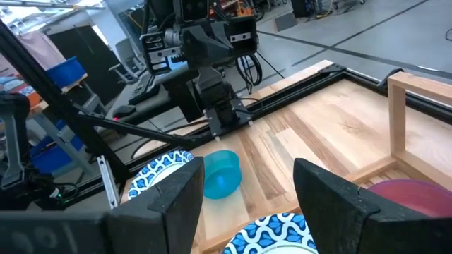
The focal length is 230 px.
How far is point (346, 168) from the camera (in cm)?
42.8
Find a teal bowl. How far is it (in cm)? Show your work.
Position in the image: (222, 162)
Opposite edges: (223, 150), (223, 197)
Size in pixels = 197 - 150 = 47 px
Physical size ≈ 10.9 cm
Distance from the camera = focal length * physical size / size in pixels = 230 * 10.9 / 47 = 53.3 cm
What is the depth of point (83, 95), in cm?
285.1
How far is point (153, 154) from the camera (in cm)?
73.0
